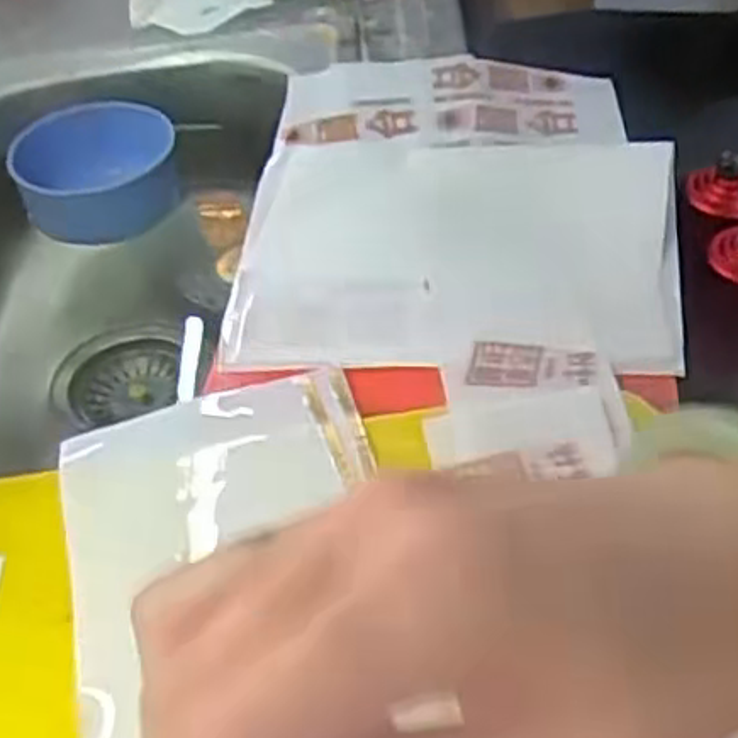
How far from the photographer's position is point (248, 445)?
44.7 centimetres

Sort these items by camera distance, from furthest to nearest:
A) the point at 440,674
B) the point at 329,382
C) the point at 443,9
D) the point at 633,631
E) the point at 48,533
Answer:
the point at 443,9
the point at 329,382
the point at 48,533
the point at 633,631
the point at 440,674

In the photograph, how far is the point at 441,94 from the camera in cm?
67.7

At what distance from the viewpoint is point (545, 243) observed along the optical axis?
0.58 m

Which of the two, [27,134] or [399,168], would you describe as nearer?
[399,168]

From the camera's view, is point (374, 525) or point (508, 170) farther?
point (508, 170)

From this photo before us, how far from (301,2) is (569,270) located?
36.3 cm

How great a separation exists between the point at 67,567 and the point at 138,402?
0.894ft

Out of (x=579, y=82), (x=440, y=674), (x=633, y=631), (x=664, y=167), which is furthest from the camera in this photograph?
(x=579, y=82)

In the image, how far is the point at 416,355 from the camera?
598mm

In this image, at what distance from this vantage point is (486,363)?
0.48 meters

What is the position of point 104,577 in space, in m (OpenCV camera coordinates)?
(-0.106, 0.083, 0.406)

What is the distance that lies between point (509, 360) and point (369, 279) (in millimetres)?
133

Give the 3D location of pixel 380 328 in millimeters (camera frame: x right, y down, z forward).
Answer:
(7, -23, 598)

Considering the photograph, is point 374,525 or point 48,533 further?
point 48,533

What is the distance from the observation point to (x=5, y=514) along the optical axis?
1.427 ft

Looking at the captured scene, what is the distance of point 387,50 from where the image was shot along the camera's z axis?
0.74 meters

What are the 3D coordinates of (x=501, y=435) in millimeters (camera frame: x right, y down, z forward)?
(56, 28, 431)

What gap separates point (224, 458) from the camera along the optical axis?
1.460 ft

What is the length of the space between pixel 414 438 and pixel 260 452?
0.221 feet

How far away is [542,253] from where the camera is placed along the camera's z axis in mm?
581

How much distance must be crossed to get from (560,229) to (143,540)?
0.30m

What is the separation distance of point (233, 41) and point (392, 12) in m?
0.12
